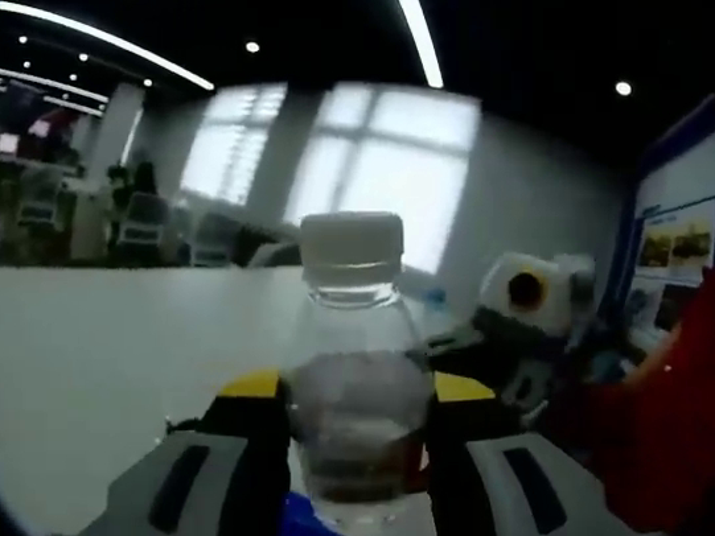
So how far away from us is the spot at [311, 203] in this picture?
I'd say 293.3 centimetres.
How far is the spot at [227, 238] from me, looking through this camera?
It's roughly 248.3 centimetres from the lens.
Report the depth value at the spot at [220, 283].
The camera is 109.0 centimetres from the spot at [220, 283].
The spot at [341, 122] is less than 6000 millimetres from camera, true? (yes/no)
Yes.
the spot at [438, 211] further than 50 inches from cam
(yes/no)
Yes.
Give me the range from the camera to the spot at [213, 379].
It's roughly 51.4 centimetres from the lens.
